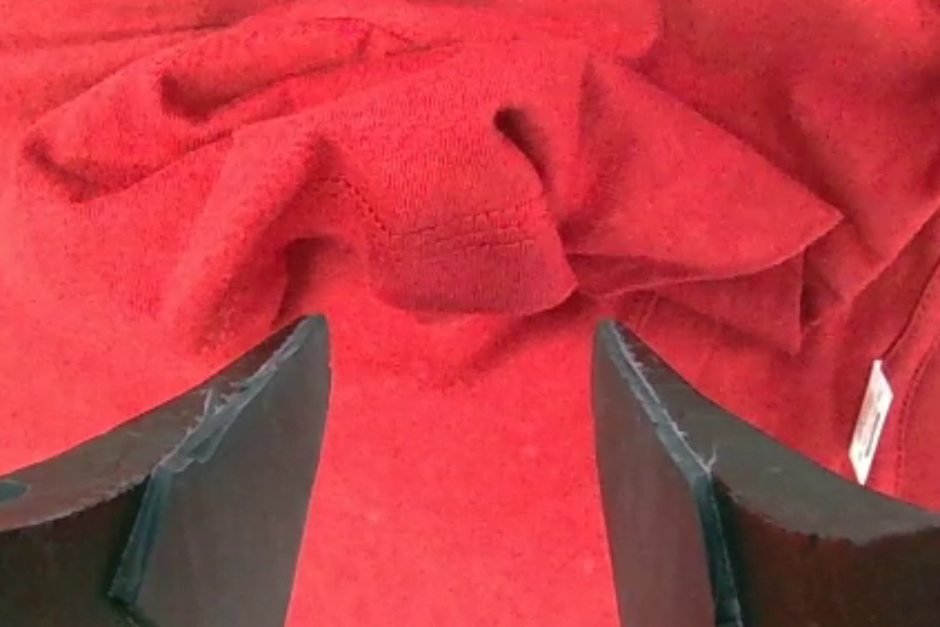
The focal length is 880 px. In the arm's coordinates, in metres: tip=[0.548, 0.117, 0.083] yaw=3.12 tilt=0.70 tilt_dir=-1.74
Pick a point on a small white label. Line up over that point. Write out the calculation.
Small white label: at (878, 396)
Going straight down, the gripper lands at: (447, 296)
Gap right in the image: about 0.115 m
Gap up in the image: about -0.041 m
Image right, in the arm's axes = (cos(yaw), sin(yaw)) = (cos(3.12), sin(3.12)) = (-1.000, 0.022)
Image up, in the arm's axes = (-sin(yaw), cos(yaw)) = (-0.022, -1.000)
Move = gap right * image right + gap up * image up = 0.115 * (-1.000, 0.022) + (-0.041) * (-0.022, -1.000) = (-0.114, 0.044) m
Target = tip + move = (0.548, 0.117) + (-0.114, 0.044) = (0.434, 0.161) m
Length of the move = sqrt((-0.114)^2 + 0.044^2) = 0.122 m
Lined up before moving (within 0.02 m)? 0.122 >= 0.02, so no
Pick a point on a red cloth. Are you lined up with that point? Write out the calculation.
Red cloth: at (167, 52)
Going straight down, the gripper lands at: (447, 296)
Gap right in the image: about -0.057 m
Gap up in the image: about 0.049 m
Image right, in the arm's axes = (cos(yaw), sin(yaw)) = (cos(3.12), sin(3.12)) = (-1.000, 0.022)
Image up, in the arm's axes = (-sin(yaw), cos(yaw)) = (-0.022, -1.000)
Move = gap right * image right + gap up * image up = -0.057 * (-1.000, 0.022) + 0.049 * (-0.022, -1.000) = (0.056, -0.050) m
Target = tip + move = (0.548, 0.117) + (0.056, -0.050) = (0.604, 0.067) m
Length of the move = sqrt(0.056^2 + (-0.050)^2) = 0.075 m
Lined up (within 0.02 m)? 0.075 >= 0.02, so no
